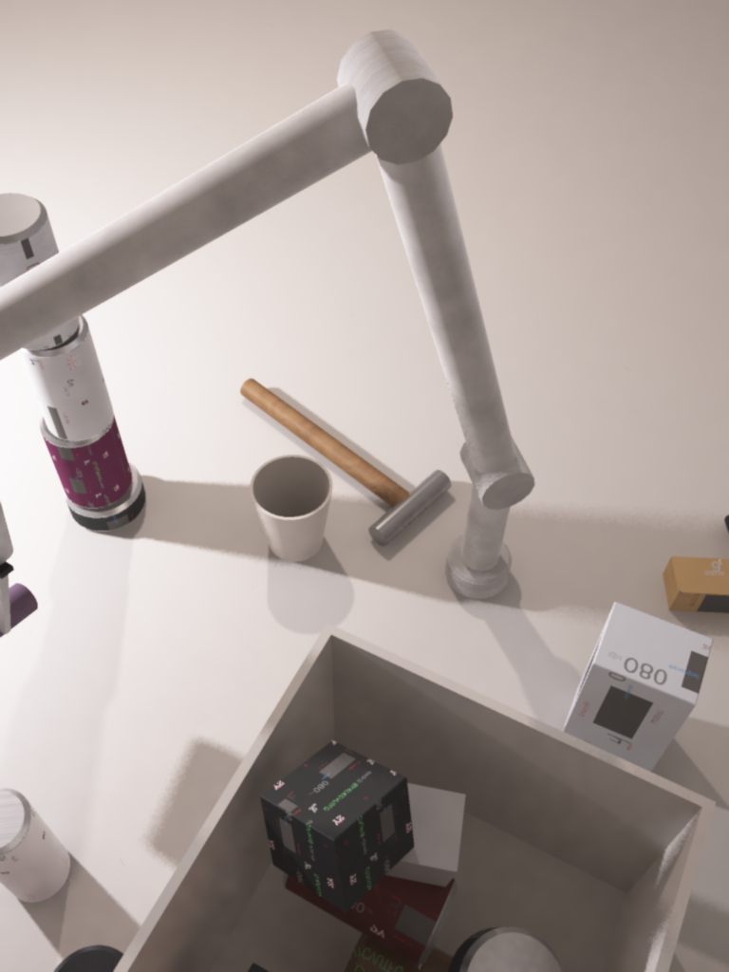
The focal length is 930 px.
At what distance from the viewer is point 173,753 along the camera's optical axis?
876mm

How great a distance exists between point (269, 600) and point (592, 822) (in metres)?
0.40

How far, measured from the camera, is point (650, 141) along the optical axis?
1.52m

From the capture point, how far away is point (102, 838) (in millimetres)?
827

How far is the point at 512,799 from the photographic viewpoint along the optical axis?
2.531 feet

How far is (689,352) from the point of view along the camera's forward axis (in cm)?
121.6

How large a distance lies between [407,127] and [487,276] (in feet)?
2.63

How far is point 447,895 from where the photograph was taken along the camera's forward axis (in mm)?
685

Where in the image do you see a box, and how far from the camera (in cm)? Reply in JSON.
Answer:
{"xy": [638, 686], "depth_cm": 75.0}

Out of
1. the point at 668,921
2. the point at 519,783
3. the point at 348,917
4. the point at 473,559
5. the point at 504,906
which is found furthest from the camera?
the point at 473,559

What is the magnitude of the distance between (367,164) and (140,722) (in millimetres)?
960

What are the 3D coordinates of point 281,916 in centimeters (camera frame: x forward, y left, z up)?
(78.6, 7.0, -36.4)

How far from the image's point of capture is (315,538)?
98.2 cm

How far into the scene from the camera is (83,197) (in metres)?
1.41

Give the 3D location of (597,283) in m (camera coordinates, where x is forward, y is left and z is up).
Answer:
(1.299, -0.325, 0.283)

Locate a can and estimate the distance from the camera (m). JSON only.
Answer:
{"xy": [28, 850], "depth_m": 0.716}

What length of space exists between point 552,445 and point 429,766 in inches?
18.04

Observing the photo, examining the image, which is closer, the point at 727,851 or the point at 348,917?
the point at 348,917

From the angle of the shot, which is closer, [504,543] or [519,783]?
[519,783]
